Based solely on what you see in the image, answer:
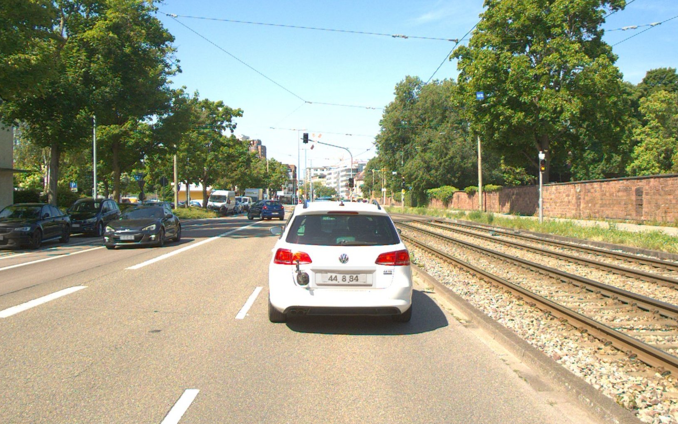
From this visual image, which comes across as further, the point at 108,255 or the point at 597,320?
the point at 108,255

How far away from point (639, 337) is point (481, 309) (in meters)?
1.90

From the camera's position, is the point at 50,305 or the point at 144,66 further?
the point at 144,66

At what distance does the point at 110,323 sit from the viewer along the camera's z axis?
315 inches

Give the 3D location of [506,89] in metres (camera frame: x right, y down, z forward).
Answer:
(10.56, -7.38, 42.00)

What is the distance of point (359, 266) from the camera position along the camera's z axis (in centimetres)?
704

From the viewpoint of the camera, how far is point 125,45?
32099 millimetres

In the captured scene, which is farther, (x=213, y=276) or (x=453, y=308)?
(x=213, y=276)

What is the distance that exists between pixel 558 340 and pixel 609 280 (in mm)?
6102

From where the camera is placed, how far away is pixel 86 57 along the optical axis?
33.0 metres

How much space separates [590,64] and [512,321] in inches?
1387

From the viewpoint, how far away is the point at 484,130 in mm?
43914

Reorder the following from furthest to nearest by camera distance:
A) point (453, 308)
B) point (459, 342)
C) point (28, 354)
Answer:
point (453, 308), point (459, 342), point (28, 354)

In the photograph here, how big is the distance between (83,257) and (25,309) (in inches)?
361

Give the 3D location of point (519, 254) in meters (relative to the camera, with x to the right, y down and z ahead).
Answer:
(5.05, 1.13, 18.71)

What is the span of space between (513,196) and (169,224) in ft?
111

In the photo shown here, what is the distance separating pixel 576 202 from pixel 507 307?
3103 centimetres

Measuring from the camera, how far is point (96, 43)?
31.3 metres

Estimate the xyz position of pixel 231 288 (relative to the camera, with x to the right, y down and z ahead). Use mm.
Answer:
(-1771, 1198, 11055)

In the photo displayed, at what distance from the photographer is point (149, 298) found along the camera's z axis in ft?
32.7

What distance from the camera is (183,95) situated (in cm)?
4617

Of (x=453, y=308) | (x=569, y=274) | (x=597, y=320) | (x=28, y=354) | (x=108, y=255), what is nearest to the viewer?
(x=28, y=354)

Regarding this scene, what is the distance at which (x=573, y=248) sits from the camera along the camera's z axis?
20553 millimetres
